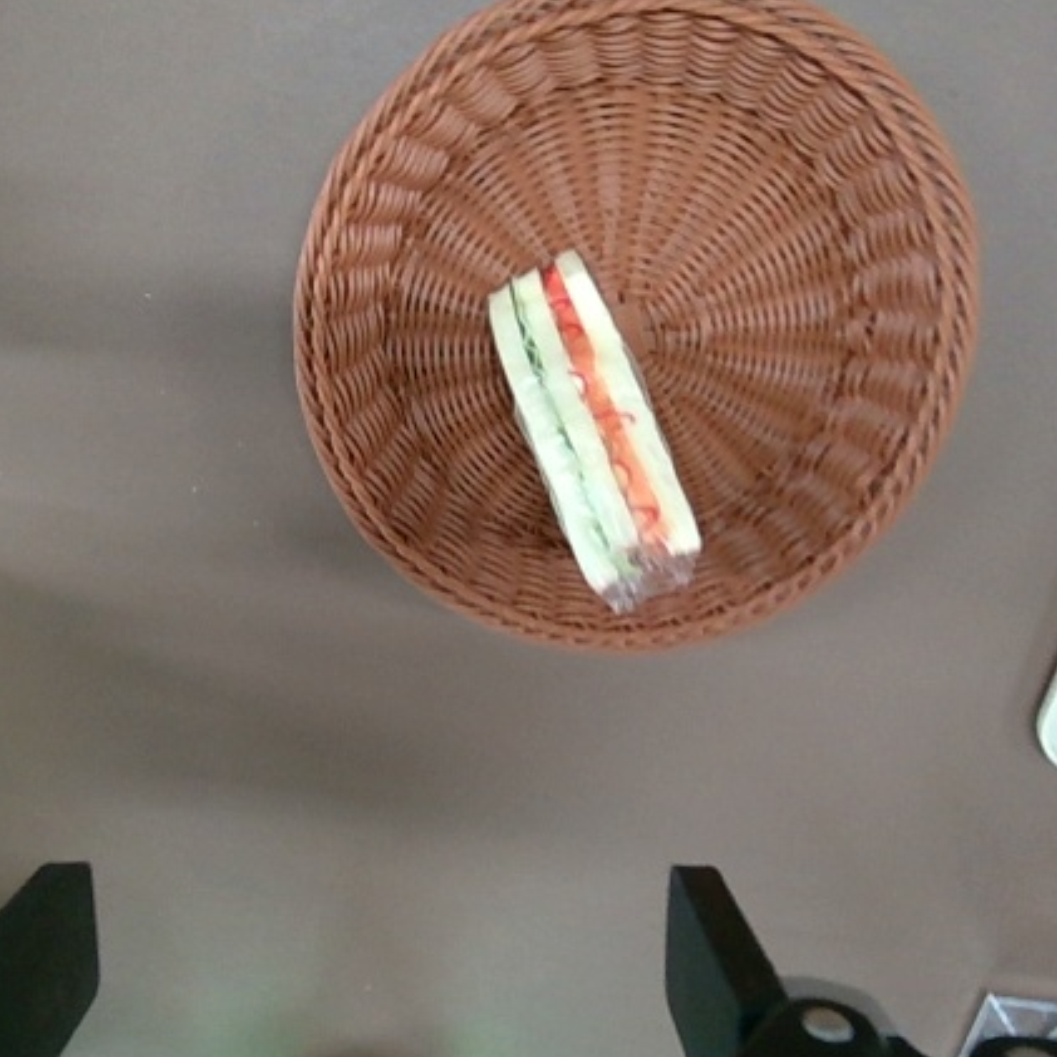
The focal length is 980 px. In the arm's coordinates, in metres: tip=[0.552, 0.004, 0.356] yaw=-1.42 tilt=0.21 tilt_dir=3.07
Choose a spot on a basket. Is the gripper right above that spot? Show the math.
Basket: at (377, 204)
Spot straight below the gripper: (464, 423)
Gap right in the image ~ -0.035 m
Gap up in the image ~ 0.101 m
Image right, in the arm's axes = (cos(yaw), sin(yaw)) = (cos(-1.42), sin(-1.42)) = (0.150, -0.989)
Image up, in the arm's axes = (-sin(yaw), cos(yaw)) = (0.989, 0.150)
Move = gap right * image right + gap up * image up = -0.035 * (0.150, -0.989) + 0.101 * (0.989, 0.150) = (0.095, 0.050) m
Target = tip + move = (0.552, 0.004) + (0.095, 0.050) = (0.647, 0.054) m
Length of the move = sqrt(0.095**2 + 0.050**2) = 0.107 m
Lined up (within 0.02 m)? 0.107 >= 0.02, so no
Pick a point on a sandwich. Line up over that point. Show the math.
Sandwich: at (591, 430)
Spot straight below the gripper: (464, 423)
Gap right in the image ~ 0.055 m
Gap up in the image ~ 0.014 m
Image right, in the arm's axes = (cos(yaw), sin(yaw)) = (cos(-1.42), sin(-1.42)) = (0.150, -0.989)
Image up, in the arm's axes = (-sin(yaw), cos(yaw)) = (0.989, 0.150)
Move = gap right * image right + gap up * image up = 0.055 * (0.150, -0.989) + 0.014 * (0.989, 0.150) = (0.022, -0.052) m
Target = tip + move = (0.552, 0.004) + (0.022, -0.052) = (0.574, -0.048) m
Length of the move = sqrt(0.022**2 + (-0.052)**2) = 0.056 m
Lined up before moving (within 0.02 m)? 0.056 >= 0.02, so no
